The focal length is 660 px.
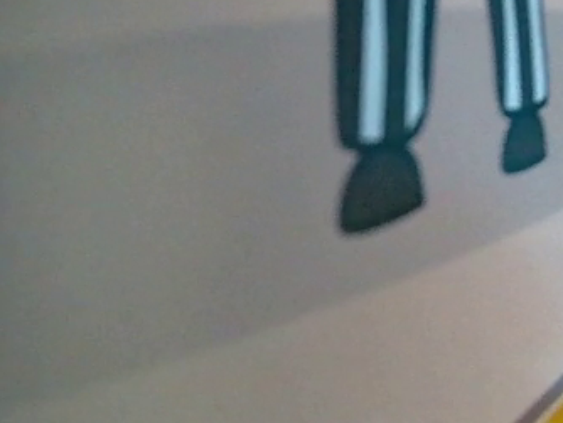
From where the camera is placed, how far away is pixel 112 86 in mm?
42

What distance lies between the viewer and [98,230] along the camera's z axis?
0.041 metres

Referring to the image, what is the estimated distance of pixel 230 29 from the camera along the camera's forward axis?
0.157ft

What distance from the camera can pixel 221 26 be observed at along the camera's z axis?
1.86 inches

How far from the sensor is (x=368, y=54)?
59 millimetres

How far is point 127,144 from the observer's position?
0.043 metres

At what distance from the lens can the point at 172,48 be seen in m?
0.045
